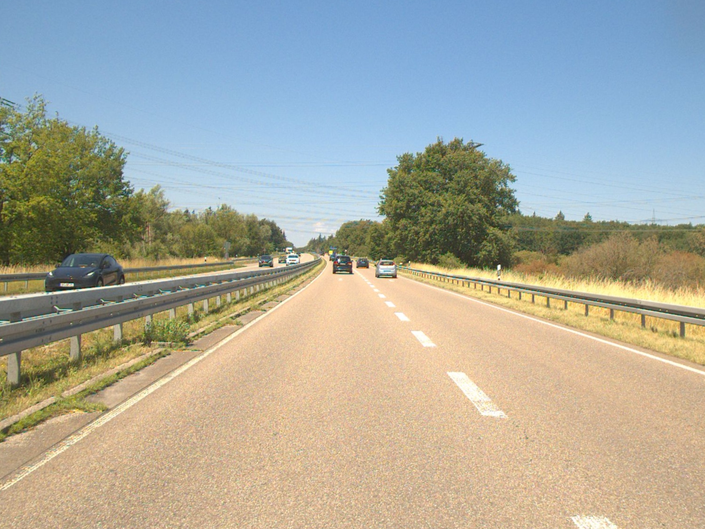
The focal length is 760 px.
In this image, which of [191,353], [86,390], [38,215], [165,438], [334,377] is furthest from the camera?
[38,215]

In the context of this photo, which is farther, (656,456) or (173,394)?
(173,394)

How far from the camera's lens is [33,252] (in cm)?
6237

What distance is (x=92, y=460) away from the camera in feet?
19.2

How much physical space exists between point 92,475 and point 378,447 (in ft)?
7.34

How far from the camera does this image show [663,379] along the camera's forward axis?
988 centimetres

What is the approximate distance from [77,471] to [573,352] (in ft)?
30.2

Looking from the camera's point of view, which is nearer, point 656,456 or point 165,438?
point 656,456

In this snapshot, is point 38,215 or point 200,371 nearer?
point 200,371

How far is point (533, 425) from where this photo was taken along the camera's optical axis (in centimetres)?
714

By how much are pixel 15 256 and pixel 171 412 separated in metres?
52.7

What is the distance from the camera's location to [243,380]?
9.70 metres

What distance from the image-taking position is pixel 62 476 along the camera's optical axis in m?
5.46

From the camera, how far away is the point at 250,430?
6.82m

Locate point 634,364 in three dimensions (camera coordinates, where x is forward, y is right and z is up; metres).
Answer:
(11.26, 4.23, -1.44)

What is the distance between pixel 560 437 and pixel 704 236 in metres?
39.8

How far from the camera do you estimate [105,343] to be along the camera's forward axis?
1231 centimetres

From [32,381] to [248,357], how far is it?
347cm

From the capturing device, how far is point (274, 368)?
10753 millimetres

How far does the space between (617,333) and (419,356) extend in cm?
571

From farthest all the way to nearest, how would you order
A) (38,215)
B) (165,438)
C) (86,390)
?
1. (38,215)
2. (86,390)
3. (165,438)

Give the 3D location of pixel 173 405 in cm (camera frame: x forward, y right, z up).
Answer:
(801, -185, -140)

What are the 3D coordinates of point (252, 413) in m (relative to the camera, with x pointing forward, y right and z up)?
(7.67, -0.99, -1.41)
